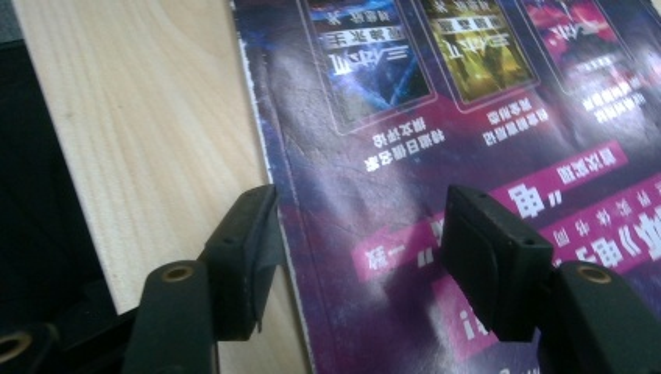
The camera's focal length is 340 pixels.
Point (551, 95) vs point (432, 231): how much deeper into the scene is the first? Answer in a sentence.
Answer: Point (551, 95) is farther from the camera than point (432, 231) by 1.5 in.
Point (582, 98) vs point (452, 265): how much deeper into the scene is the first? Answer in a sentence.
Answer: Point (582, 98) is farther from the camera than point (452, 265) by 2.1 in.
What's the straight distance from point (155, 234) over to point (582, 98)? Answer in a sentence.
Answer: In the real scene, point (155, 234) and point (582, 98) are separated by 6.8 in, point to point.
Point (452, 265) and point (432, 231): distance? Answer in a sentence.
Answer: Point (452, 265) and point (432, 231) are 0.6 in apart.
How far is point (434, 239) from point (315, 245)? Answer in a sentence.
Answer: The straight-line distance between point (434, 239) and point (315, 245) is 1.5 in.
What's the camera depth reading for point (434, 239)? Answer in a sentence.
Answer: The photo places point (434, 239) at a depth of 4.0 in.
